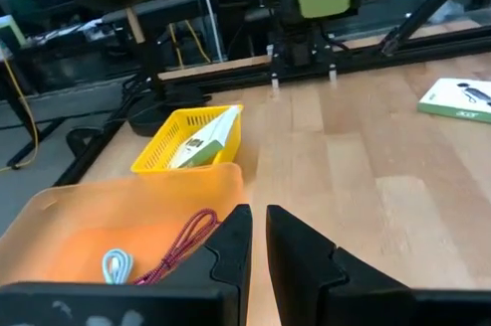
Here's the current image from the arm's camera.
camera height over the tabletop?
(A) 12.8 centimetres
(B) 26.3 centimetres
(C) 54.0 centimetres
B
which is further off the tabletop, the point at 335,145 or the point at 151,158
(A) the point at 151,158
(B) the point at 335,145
A
